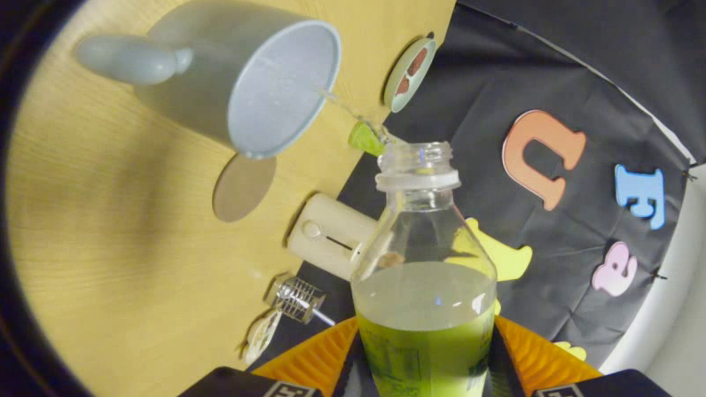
Query: Would the flat round brown coaster seen at 244,187 be farther from the viewpoint than the surface at 568,243? Format: JSON
Result: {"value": false}
Query: Check whether the distance from the camera to the surface at 570,194 exceeds 20 inches. Format: JSON
Result: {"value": true}
Query: Could you figure out which of the surface at 290,329 and the surface at 463,351 is farther away? Format: JSON
Result: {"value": "surface at 290,329"}
